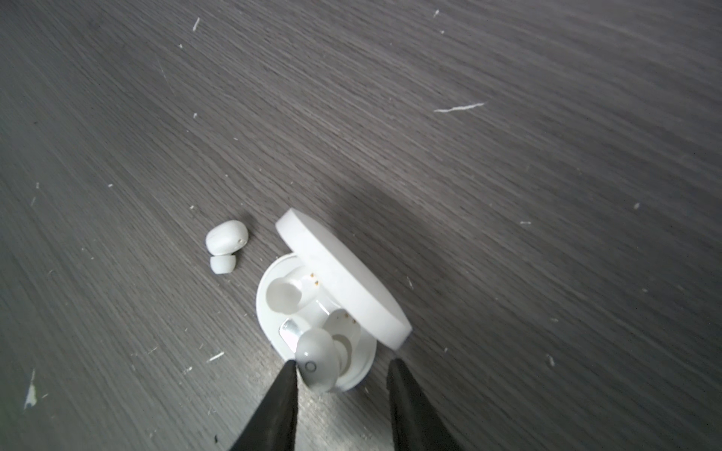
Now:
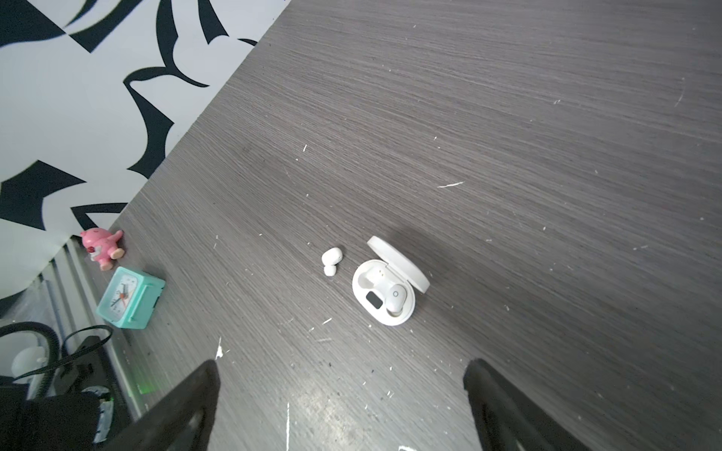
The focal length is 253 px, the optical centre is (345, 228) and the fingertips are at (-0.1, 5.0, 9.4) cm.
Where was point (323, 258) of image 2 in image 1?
[209, 242]
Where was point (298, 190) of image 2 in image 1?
[180, 105]
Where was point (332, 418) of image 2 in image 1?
out of view
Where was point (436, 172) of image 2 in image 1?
[434, 81]
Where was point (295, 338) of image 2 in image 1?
[158, 383]
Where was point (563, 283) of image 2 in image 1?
[666, 320]
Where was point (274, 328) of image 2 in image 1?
[124, 361]
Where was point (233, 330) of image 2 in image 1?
[55, 359]
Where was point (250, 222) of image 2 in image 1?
[93, 161]
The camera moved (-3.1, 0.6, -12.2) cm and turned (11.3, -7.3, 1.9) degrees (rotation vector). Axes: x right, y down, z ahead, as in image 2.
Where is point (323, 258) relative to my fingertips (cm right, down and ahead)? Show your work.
Match in image 1: (209, 242)
Lens distortion: small
With the camera's turn undone = (209, 242) rotated by (-11.3, 7.3, -1.9) degrees = (246, 295)
Disparity in x = 246 − 323 = -77 px
Pixels from centre = 246 − 345 = -99 px
Depth = (focal length × move right − pixels from centre × move ahead) ÷ disparity = (253 × (-3.1) − (-99) × (-12.2)) ÷ (-77) = (-784.3 − 1207.8) ÷ (-77) = -1992.1 ÷ (-77) = 25.9 cm
Right of the camera ≈ -2.1 cm
Down from the camera ≈ 2.9 cm
From the fingertips = (right, down, depth) − fingertips = (-2.1, 2.9, 25.9) − (-0.1, 5.0, 9.4) = (-2.0, -2.1, 16.5) cm
Between the fingers? no
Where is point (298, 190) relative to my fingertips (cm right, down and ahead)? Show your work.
Match in image 1: (180, 105)
Lens distortion: small
With the camera's turn undone = (180, 105) rotated by (-11.3, 7.3, -1.9) degrees = (229, 172)
Disparity in x = 229 − 298 = -69 px
Pixels from centre = 229 − 345 = -116 px
Depth = (focal length × move right − pixels from centre × move ahead) ÷ disparity = (253 × (-3.1) − (-116) × (-12.2)) ÷ (-69) = (-784.3 − 1415.2) ÷ (-69) = -2199.5 ÷ (-69) = 31.9 cm
Right of the camera ≈ -5.8 cm
Down from the camera ≈ -4.5 cm
From the fingertips = (right, down, depth) − fingertips = (-5.8, -4.5, 31.9) − (-0.1, 5.0, 9.4) = (-5.7, -9.5, 22.5) cm
Between the fingers? no
